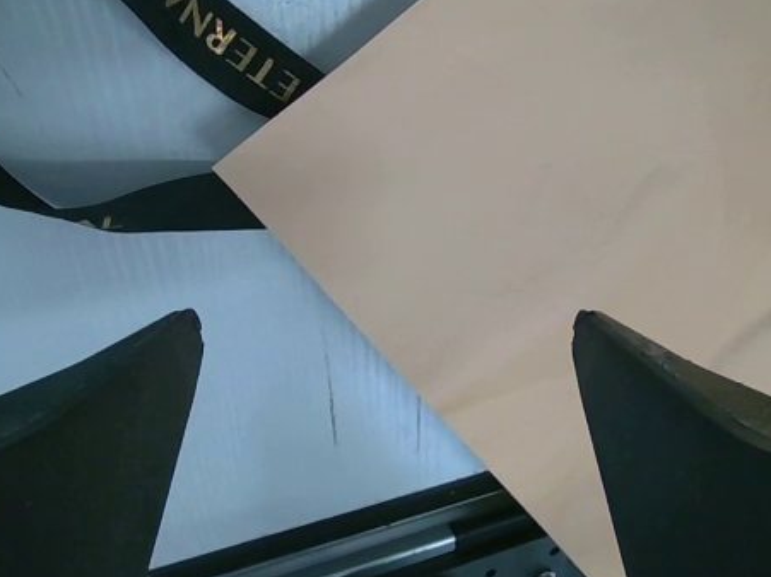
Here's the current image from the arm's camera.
Measure the sideways offset of the black ribbon from the jaws. 56 millimetres left
What is the depth value of the black ribbon? 211 millimetres
